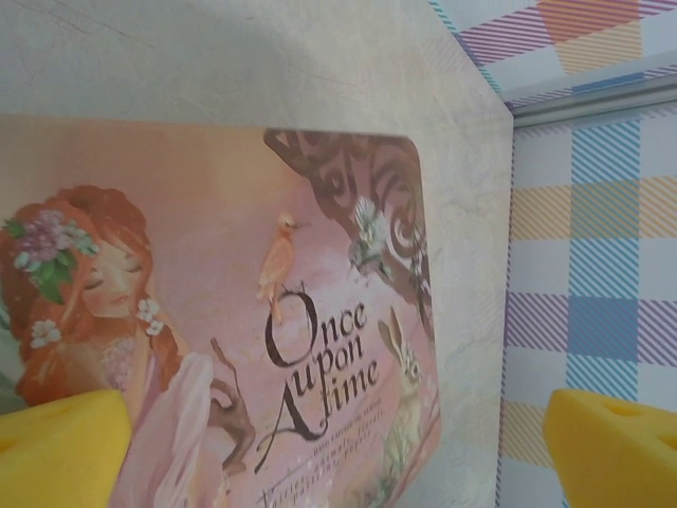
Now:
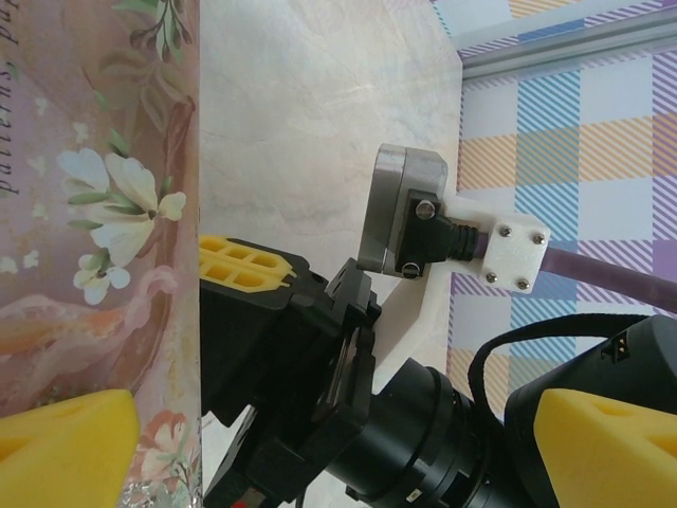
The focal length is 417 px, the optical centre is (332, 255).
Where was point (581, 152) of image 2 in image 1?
[641, 207]
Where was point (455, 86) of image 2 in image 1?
[506, 143]
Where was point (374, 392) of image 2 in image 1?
out of view
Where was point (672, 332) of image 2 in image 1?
moved
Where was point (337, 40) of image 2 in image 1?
hidden
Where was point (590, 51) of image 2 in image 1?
[651, 102]
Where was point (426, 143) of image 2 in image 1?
[477, 213]
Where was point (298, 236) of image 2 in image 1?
hidden
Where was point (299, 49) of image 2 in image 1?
hidden
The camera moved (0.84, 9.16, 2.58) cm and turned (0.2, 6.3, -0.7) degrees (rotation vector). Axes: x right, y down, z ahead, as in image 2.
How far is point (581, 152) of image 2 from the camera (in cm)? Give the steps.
Same point in image 1: (641, 207)
Lens distortion: small
Without the rotation = (641, 207) rotated by (-0.2, -6.3, 0.7) degrees = (575, 215)
Parallax in y = 215 - 152 = 63 px
Pixels from centre = 215 - 255 = -40 px
Depth = (focal length * move down - pixels from centre * move ahead) / parallax = (417 * 9.16 - (-40) * 2.58) / 63 = (3819.72 - (-103.2)) / 63 = 3922.92 / 63 = 62.3 cm
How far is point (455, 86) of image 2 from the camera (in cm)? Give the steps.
Same point in image 1: (506, 143)
Lens distortion: small
Without the rotation = (506, 143) rotated by (-0.2, -6.3, 0.7) degrees = (455, 151)
Parallax in y = 151 - 86 = 65 px
Pixels from centre = 151 - 255 = -104 px
Depth = (focal length * move down - pixels from centre * move ahead) / parallax = (417 * 9.16 - (-104) * 2.58) / 65 = (3819.72 - (-268.32)) / 65 = 4088.04 / 65 = 62.9 cm
